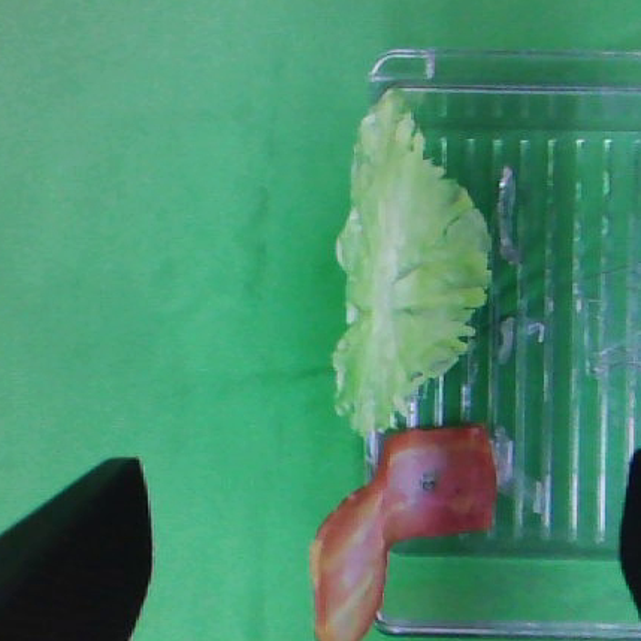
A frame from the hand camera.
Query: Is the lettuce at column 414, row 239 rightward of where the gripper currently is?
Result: yes
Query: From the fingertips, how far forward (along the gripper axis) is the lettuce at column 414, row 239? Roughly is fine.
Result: 0.16 m
